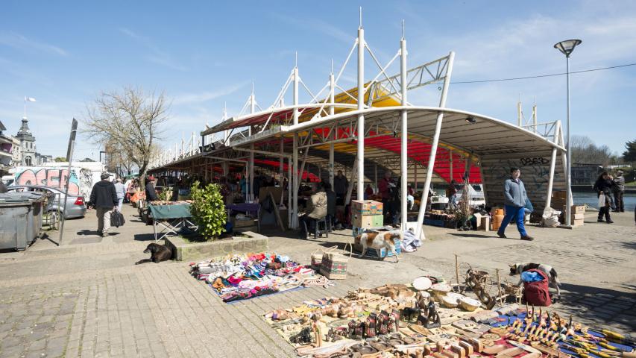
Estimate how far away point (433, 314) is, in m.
4.05
